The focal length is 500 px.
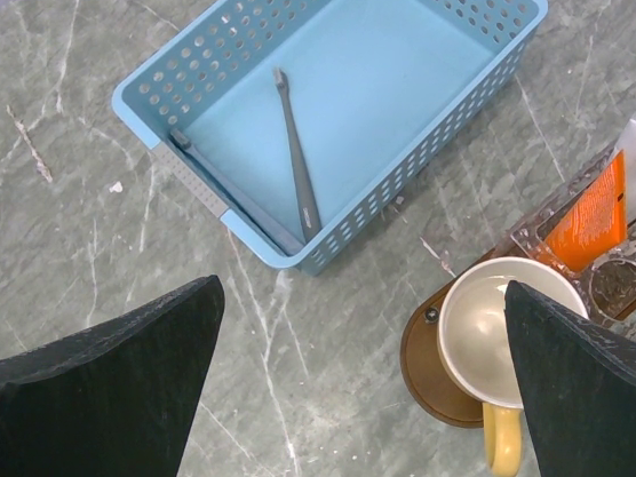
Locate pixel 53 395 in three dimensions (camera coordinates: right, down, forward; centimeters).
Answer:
(-3.9, 2.4, 8.0)

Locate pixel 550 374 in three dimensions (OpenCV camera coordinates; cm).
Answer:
(5.1, 3.0, 10.3)

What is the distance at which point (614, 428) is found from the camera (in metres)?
0.074

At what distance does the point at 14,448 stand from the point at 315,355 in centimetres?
33.5

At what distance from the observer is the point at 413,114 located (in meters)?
0.442

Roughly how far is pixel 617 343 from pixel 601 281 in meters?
0.216

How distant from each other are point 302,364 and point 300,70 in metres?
0.273

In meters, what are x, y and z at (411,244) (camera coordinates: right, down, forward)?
(0.079, 0.005, 0.410)

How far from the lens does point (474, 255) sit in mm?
397

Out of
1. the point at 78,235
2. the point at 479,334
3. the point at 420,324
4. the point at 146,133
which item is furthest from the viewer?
the point at 78,235

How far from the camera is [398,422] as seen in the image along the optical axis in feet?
1.219

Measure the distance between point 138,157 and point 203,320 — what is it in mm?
382

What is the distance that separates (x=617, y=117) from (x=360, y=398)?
33.0 centimetres

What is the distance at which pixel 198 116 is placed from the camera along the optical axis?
47.9 cm

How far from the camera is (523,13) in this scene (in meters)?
0.378

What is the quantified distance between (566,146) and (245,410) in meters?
0.348

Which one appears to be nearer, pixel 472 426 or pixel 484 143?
pixel 472 426

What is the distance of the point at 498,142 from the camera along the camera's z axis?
1.384 ft

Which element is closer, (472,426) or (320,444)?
(472,426)

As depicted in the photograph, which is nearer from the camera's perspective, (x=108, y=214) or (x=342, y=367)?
(x=342, y=367)

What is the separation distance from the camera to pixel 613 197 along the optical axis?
22.1 centimetres

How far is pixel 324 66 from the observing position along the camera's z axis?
0.474m

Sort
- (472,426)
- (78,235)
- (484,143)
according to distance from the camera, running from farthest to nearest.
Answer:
(78,235), (484,143), (472,426)
